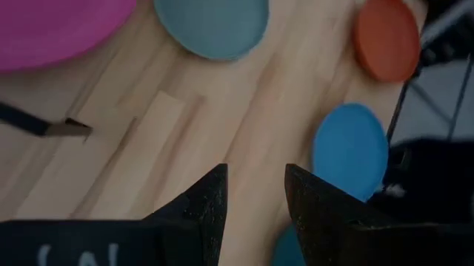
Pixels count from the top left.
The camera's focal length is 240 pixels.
1. gripper to the round pale blue plate at <218, 26>: go left or go right?
left
2. what's the forward distance to the round pale blue plate at <218, 26> from the fingertips along the gripper's pointing direction
Report lengths in cm. Number only.
31.1
3. For alignment with the round pale blue plate at <218, 26>, how much vertical motion in the tool frame does the gripper need (cm)? Number only. Positive means up.
+8.7
